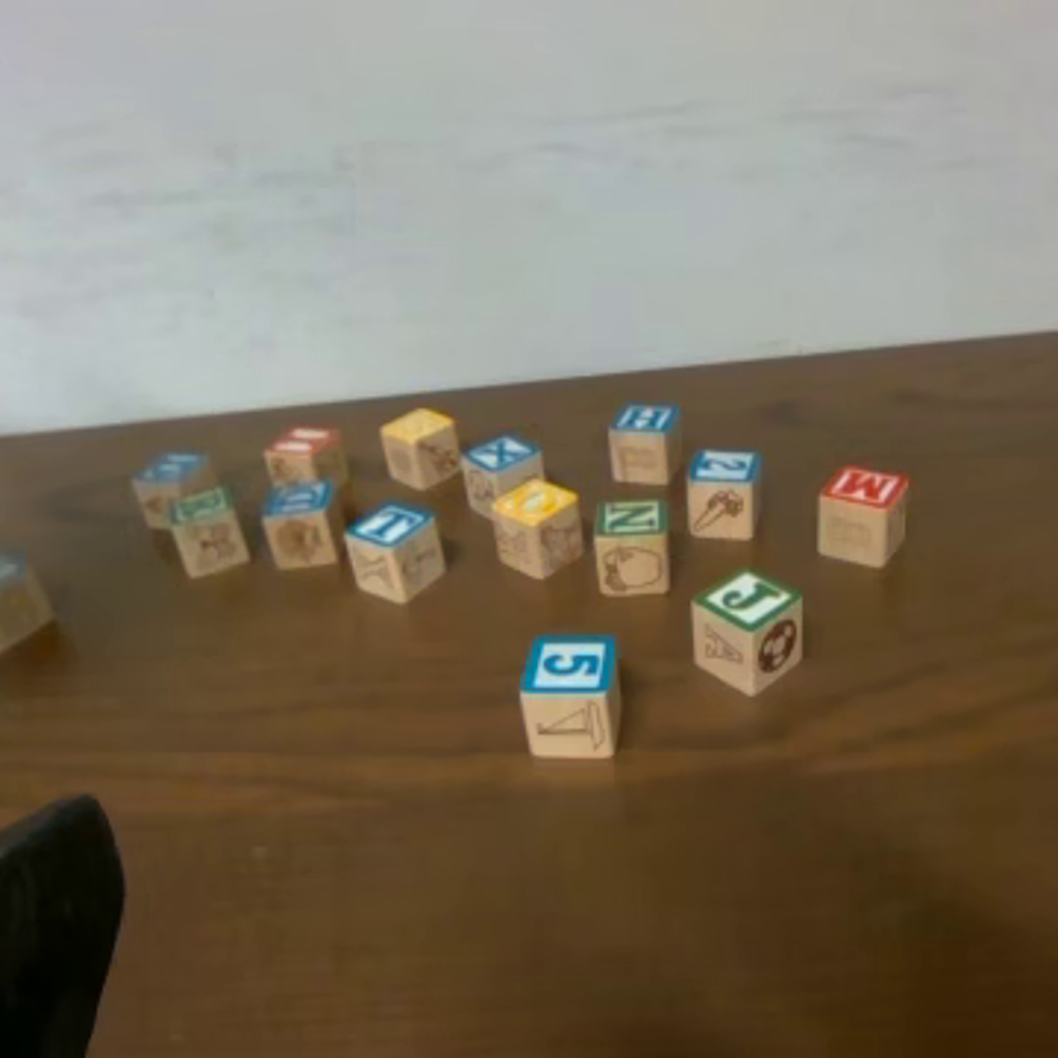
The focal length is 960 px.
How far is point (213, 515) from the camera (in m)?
0.46
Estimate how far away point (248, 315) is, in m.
0.60
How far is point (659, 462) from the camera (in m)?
0.48
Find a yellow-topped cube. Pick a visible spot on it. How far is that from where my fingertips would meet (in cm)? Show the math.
Where the fingertips would meet: at (579, 874), depth ≈ 9.5 cm
Yellow-topped cube: at (418, 439), depth ≈ 49.6 cm
Ahead = object depth - fingertip depth = 49.6 - 9.5 = 40.1 cm
Right of the fingertips ≈ -8.4 cm
Down from the fingertips ≈ -7.9 cm
Straight-line distance = √(ahead² + right² + down²) = √(40.1² + (-8.4)² + (-7.9)²) = 41.7 cm
